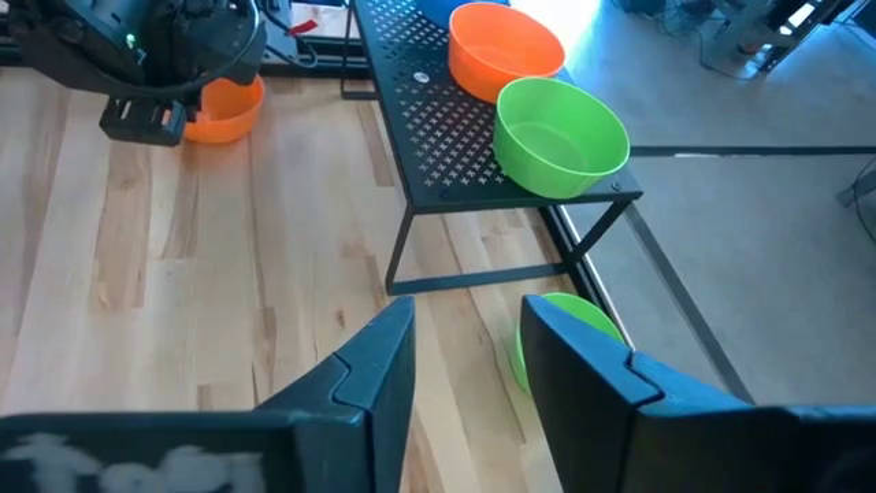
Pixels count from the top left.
(1) Give the horizontal offset in the image from the fingertips to the green bowl at (561, 141). Round it.
Solution: Right by 4 inches.
(2) Determine how far the end effector tips are from the orange bowl at (507, 48). Round it.
Solution: About 17 inches.
(3) would 5 inches of forward travel leave the gripper short of the green bowl at (561, 141)
True or false?
Solution: True.
